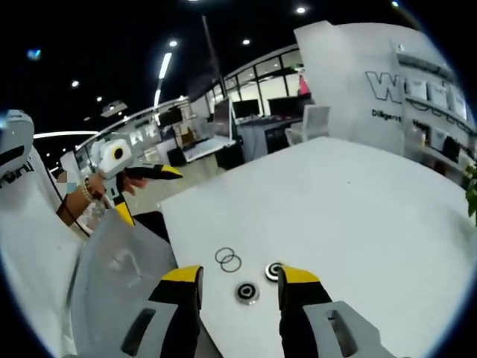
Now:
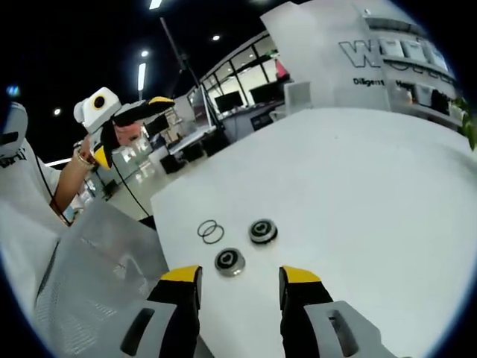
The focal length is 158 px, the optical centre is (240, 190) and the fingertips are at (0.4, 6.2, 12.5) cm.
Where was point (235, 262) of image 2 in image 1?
[253, 296]
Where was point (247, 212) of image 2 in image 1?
[262, 243]
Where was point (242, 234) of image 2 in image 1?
[259, 270]
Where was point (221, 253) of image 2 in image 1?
[241, 286]
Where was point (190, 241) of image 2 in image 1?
[207, 264]
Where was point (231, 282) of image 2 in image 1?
[246, 310]
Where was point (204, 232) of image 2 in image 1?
[222, 259]
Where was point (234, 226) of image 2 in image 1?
[251, 259]
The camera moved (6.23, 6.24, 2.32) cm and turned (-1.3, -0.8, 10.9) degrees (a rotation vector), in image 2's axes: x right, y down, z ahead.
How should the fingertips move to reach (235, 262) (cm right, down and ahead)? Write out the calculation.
In image 1: (253, 296)
Lens distortion: too large to triangulate
Depth ≈ 19.3 cm
Right of the camera ≈ -0.6 cm
Down from the camera ≈ 9.5 cm
From the fingertips = (right, down, depth) − fingertips = (-0.6, 9.5, 19.3) − (0.4, 6.2, 12.5) = (-1.0, 3.3, 6.8) cm
Is that point where the fingertips would close? no
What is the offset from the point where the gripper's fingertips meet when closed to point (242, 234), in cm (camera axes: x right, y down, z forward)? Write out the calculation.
In image 1: (259, 270)
Lens distortion: too large to triangulate
Depth ≈ 25.8 cm
Right of the camera ≈ 0.4 cm
Down from the camera ≈ 7.4 cm
From the fingertips = (right, down, depth) − fingertips = (0.4, 7.4, 25.8) − (0.4, 6.2, 12.5) = (0.0, 1.2, 13.3) cm
Is that point where the fingertips would close? no
